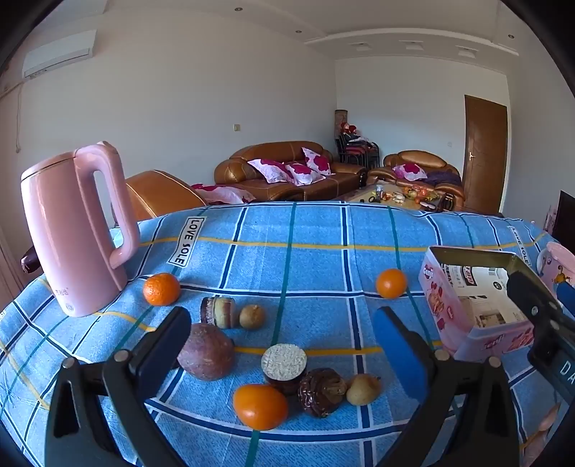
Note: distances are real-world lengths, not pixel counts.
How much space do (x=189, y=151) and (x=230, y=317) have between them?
7.745 feet

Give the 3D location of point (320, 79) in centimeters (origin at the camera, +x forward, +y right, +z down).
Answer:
(320.9, 73.5, -310.3)

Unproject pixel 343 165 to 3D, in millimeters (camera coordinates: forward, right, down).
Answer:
(3257, 1002, -1286)

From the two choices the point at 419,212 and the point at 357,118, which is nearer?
the point at 419,212

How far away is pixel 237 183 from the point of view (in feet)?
7.268

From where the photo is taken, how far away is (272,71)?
2459 millimetres

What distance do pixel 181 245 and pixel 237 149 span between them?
253.8 cm

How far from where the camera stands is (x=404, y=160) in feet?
10.176

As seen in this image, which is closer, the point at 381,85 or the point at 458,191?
the point at 458,191

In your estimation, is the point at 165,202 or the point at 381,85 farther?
the point at 381,85

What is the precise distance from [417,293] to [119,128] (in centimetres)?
234.5

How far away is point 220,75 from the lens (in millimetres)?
1966

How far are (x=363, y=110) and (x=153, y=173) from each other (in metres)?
4.091

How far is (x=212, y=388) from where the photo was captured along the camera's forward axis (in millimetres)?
146

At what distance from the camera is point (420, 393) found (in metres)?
0.049

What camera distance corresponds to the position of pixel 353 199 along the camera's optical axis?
168.7cm

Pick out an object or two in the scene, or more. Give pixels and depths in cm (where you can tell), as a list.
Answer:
- blue checked tablecloth (316, 230): 31.6 cm
- purple-brown round fruit (207, 351): 13.9 cm
- orange (261, 406): 11.2 cm
- pink kettle (72, 230)
- chocolate pastry (322, 392): 11.9 cm

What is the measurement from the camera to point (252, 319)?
201 millimetres
